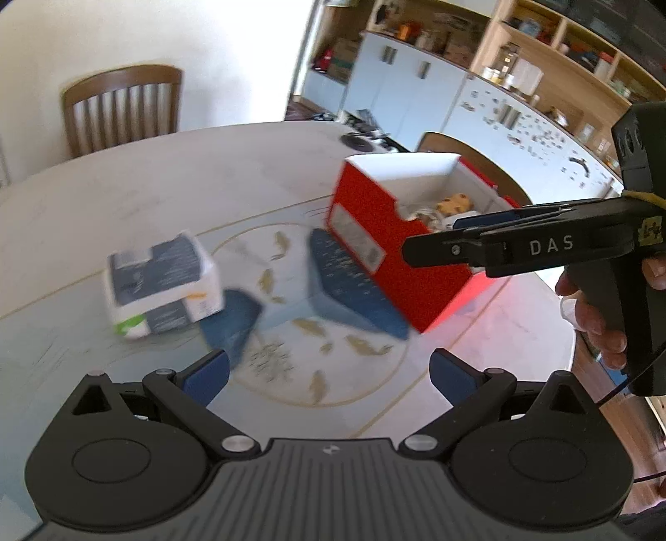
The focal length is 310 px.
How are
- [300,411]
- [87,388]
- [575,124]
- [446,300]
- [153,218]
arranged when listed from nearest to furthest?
1. [87,388]
2. [300,411]
3. [446,300]
4. [153,218]
5. [575,124]

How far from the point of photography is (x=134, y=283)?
0.231 meters

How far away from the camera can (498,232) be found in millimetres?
115

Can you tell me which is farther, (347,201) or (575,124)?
(575,124)

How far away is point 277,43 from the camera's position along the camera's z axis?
1034 millimetres

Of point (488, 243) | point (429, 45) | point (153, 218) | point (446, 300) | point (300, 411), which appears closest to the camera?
point (488, 243)

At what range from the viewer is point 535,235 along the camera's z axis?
10.7 cm

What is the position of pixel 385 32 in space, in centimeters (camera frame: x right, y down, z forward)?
(47.0, -208.7, 202.7)

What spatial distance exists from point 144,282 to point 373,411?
0.239m

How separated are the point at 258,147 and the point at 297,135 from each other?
0.385 feet

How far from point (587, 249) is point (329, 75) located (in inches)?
119.61

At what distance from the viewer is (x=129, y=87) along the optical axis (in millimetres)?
758

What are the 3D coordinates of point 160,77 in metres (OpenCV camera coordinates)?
(-0.586, -0.693, 0.799)

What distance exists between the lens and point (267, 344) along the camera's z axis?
0.962 ft

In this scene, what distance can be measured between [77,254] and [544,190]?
2169mm

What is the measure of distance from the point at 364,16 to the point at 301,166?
2.632 meters

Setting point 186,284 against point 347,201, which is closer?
point 186,284

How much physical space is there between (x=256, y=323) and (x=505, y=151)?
6.656 feet

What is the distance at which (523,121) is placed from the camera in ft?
4.921

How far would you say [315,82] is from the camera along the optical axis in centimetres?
263.1

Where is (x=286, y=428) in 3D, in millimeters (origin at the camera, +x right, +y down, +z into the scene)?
(-37, 129, 244)

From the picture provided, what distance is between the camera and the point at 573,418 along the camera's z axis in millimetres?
55
